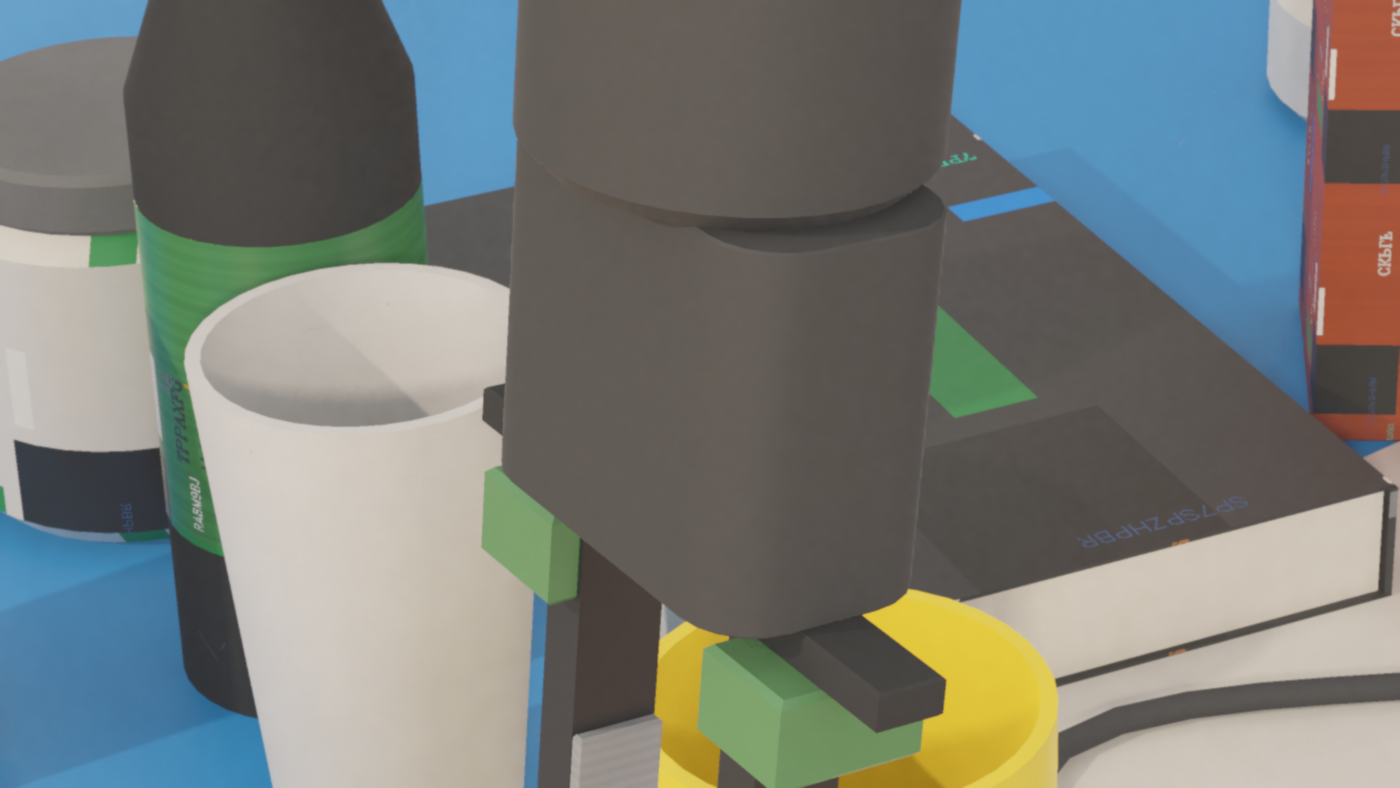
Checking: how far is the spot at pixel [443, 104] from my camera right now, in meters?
1.164 metres
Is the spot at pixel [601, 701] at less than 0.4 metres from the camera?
no
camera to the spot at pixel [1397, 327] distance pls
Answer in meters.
0.966 metres
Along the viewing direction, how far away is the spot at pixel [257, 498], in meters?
0.783 metres
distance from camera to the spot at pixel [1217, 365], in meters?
0.956 metres
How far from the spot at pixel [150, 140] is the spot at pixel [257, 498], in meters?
0.091 metres
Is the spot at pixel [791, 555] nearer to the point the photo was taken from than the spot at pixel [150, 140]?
yes
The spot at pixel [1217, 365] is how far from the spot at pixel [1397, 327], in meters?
0.045 metres
